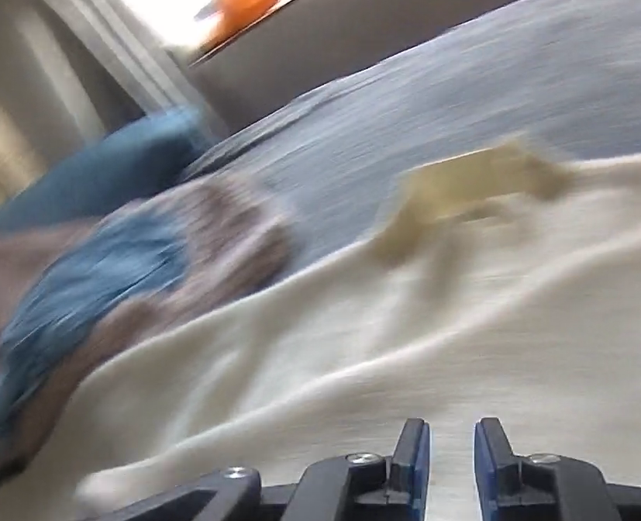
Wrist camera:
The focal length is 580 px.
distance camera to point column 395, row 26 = 1429 millimeters
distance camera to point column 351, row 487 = 94 millimeters
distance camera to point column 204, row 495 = 86 millimeters
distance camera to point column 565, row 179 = 325 millimeters
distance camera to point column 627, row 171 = 298 millimeters
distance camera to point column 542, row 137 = 444 millimeters
